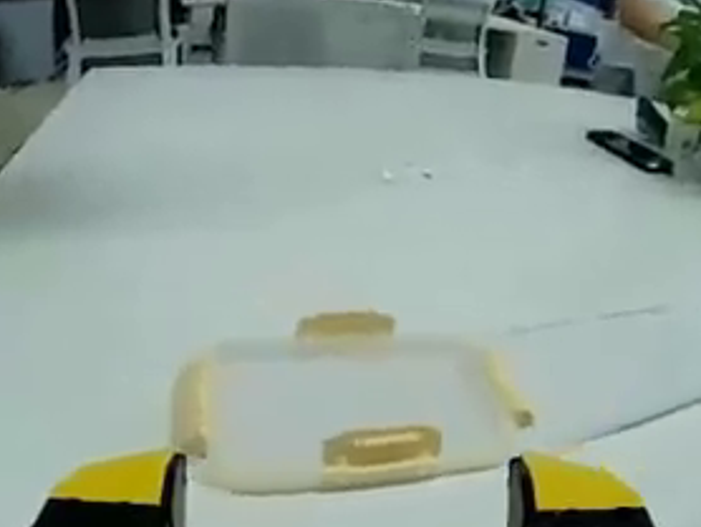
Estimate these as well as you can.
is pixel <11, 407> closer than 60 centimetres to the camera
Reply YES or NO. YES
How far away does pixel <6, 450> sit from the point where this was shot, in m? From where the picture was taken, pixel <6, 450> is about 0.239 metres away.
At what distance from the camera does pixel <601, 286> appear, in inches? From the lens, pixel <601, 286> is about 17.7 inches away.
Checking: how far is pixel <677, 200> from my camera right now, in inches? Pixel <677, 200> sits 25.9 inches from the camera.
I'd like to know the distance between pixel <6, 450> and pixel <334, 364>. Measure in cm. Measured point to point, pixel <6, 450> and pixel <334, 364> are 21.0 centimetres apart.
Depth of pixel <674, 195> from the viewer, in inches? From the lens, pixel <674, 195> is about 26.7 inches away.
